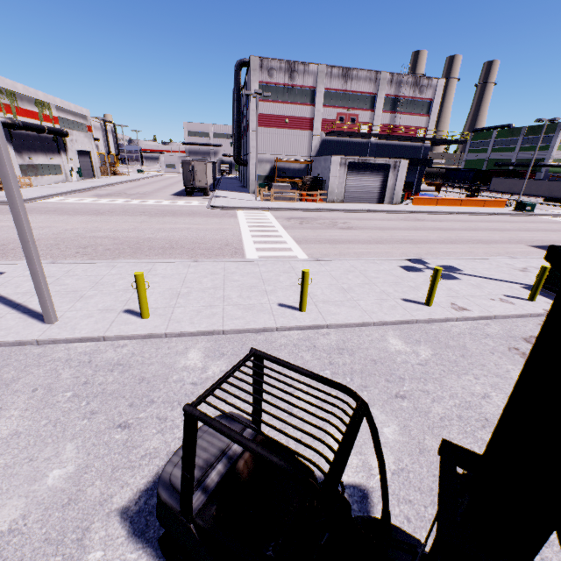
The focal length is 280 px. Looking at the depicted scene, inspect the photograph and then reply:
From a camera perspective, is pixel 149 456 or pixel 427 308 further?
pixel 427 308

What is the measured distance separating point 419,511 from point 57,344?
23.6 ft

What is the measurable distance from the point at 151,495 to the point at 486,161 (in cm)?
9985

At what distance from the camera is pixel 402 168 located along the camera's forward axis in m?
31.4

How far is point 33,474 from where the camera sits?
11.8 feet

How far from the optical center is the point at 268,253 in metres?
13.4

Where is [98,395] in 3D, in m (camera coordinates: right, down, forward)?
(-3.14, 1.99, 4.84)

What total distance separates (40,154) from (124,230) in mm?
32037

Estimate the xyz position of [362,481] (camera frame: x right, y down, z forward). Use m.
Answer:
(1.09, 2.67, 3.72)

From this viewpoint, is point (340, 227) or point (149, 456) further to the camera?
point (340, 227)

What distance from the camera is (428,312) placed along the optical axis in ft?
26.2

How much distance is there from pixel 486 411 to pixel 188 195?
34791mm

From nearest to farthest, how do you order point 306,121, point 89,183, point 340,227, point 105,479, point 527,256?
point 105,479 → point 527,256 → point 340,227 → point 306,121 → point 89,183

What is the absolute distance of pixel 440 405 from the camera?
501 cm

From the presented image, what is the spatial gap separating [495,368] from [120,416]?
736 centimetres

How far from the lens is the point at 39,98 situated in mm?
35562

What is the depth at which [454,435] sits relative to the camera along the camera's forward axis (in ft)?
14.6

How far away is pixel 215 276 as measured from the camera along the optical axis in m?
9.75

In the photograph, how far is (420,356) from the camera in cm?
632

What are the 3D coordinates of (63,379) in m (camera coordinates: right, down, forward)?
(-3.98, 1.82, 5.14)

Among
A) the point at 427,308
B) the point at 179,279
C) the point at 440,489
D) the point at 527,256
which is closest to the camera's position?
the point at 440,489

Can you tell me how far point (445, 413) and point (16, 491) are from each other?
625 centimetres
